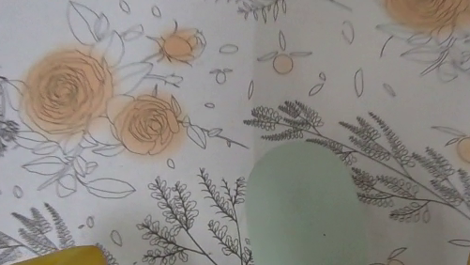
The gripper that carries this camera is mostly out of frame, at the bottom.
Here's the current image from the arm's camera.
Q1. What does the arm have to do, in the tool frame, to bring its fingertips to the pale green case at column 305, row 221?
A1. Right: 8 millimetres, then down: 29 millimetres, then forward: 50 millimetres.

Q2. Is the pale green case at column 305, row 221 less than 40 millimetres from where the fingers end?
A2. No.

